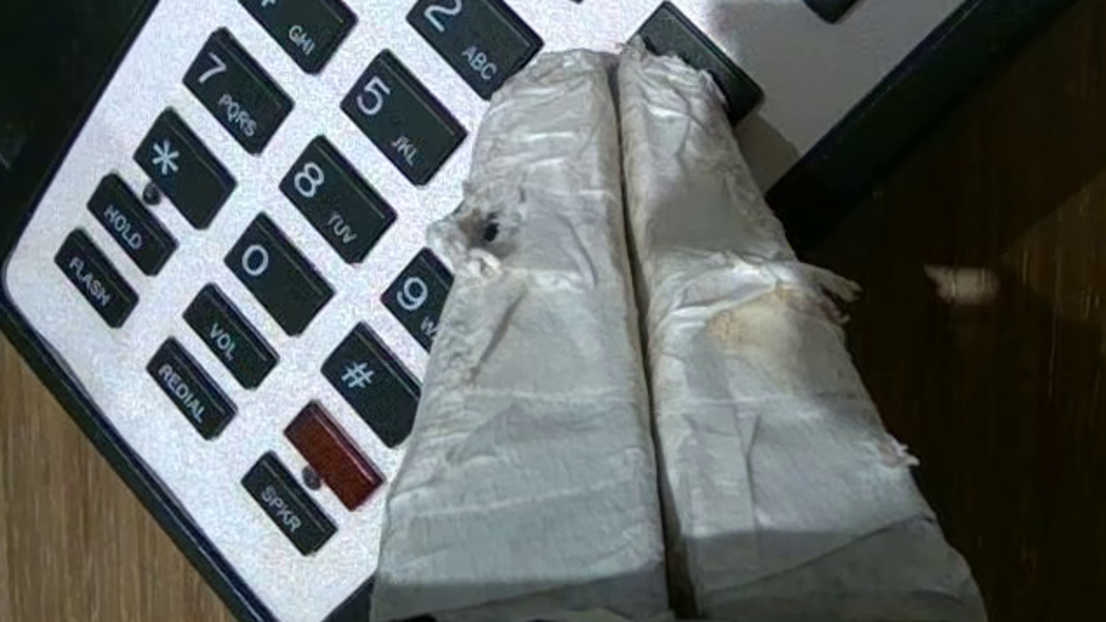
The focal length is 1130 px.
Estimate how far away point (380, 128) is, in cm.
14.9
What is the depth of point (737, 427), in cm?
7.8
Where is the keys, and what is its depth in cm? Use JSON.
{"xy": [404, 121], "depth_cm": 14.7}
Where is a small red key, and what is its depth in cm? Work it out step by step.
Position in the image: (337, 453)
Opposite edges: (296, 417), (370, 496)
Apparent span = √((370 − 296)² + (496 − 417)²) = 108 px
Real span ≈ 1.6 cm
Depth = focal length × real span / apparent span = 1130 × 1.6 / 108 = 16.7 cm
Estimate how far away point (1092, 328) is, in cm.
16.0
